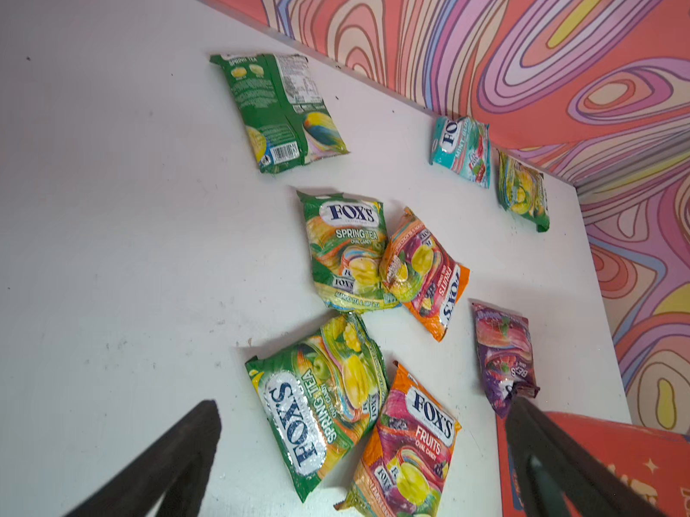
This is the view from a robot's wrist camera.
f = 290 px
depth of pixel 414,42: 47.2 centimetres
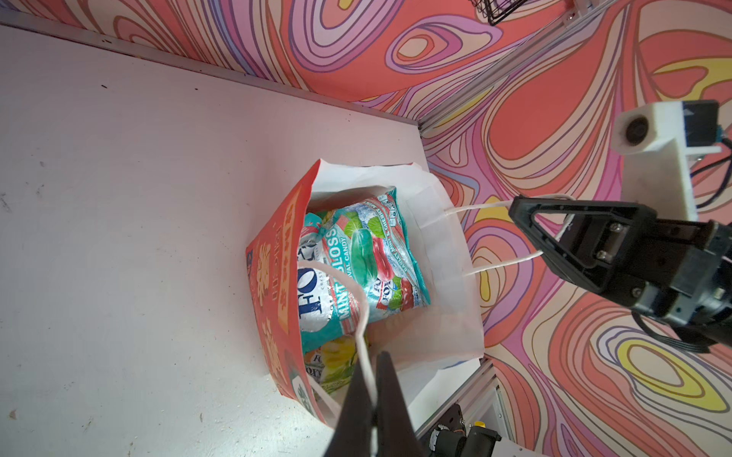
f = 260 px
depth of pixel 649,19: 49.1 centimetres
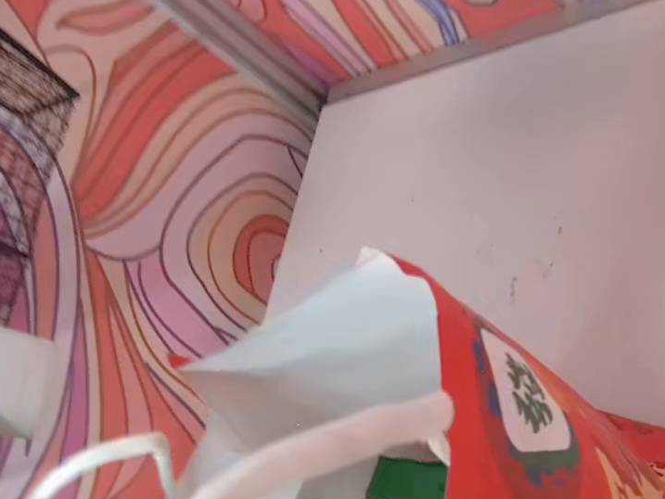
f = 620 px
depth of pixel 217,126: 73.3 centimetres
